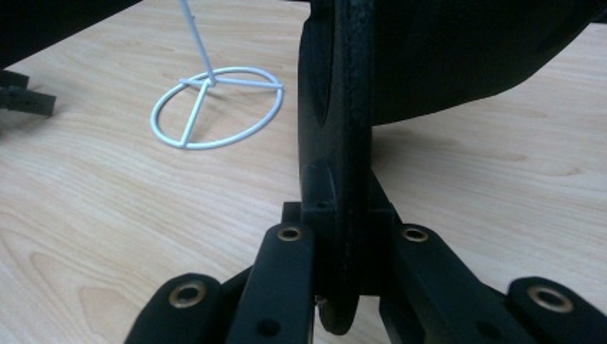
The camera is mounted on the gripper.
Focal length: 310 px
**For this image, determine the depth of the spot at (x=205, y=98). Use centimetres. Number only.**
33.9

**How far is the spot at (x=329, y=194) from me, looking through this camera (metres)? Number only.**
0.085

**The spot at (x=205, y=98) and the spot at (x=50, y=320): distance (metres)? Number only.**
0.232

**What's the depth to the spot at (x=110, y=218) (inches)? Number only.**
9.4

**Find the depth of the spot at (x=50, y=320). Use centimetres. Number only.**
18.9

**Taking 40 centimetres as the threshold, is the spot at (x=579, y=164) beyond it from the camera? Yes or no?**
No

